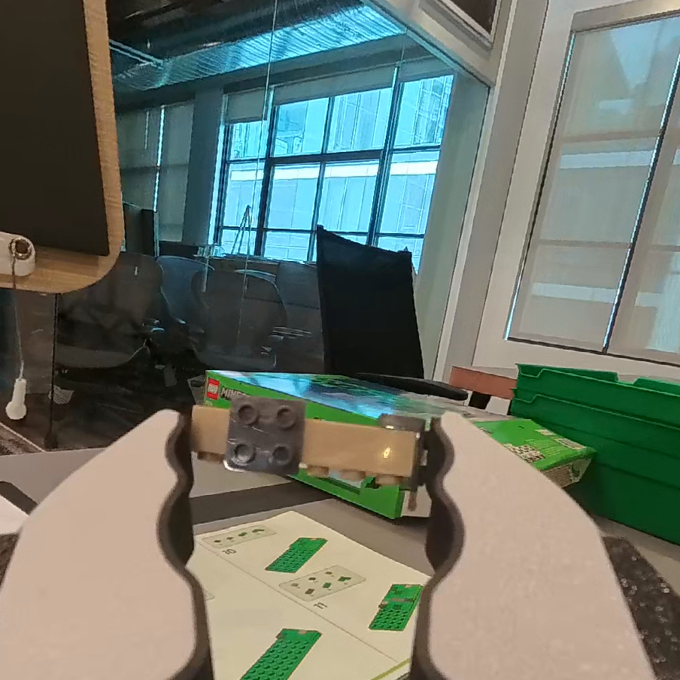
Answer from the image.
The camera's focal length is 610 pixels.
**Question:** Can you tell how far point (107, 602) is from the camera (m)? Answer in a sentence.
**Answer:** The camera sees point (107, 602) at a depth of 0.073 metres.

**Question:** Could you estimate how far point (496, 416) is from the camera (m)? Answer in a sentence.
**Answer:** Seen from the camera, point (496, 416) lies at a depth of 0.610 metres.

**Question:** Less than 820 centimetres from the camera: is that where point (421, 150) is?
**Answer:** yes

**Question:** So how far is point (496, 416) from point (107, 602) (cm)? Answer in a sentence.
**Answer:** The actual distance between point (496, 416) and point (107, 602) is close to 57.0 centimetres.

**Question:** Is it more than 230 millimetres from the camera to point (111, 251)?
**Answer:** yes

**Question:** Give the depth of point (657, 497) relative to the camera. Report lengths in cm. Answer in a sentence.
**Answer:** Relative to the camera, point (657, 497) sits at a depth of 54.0 centimetres.

